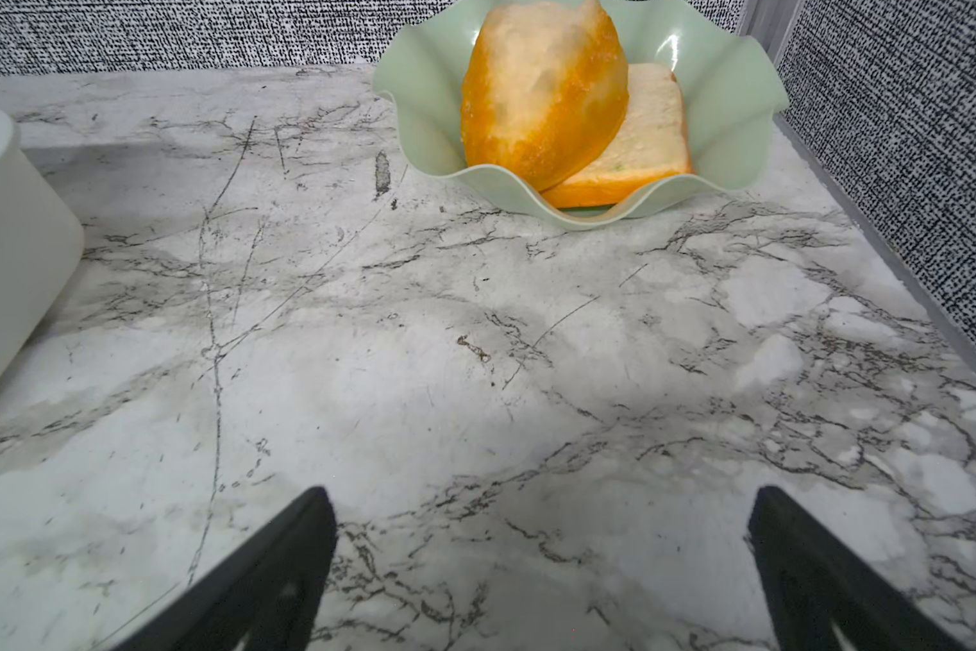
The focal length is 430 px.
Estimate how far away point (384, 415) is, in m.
0.183
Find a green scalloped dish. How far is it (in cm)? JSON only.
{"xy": [412, 72], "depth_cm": 25.8}
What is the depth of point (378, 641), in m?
0.137
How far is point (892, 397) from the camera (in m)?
0.193
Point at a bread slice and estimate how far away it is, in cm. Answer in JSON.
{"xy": [652, 131], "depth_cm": 22.8}
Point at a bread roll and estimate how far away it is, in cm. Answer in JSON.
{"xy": [544, 92], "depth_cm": 20.7}
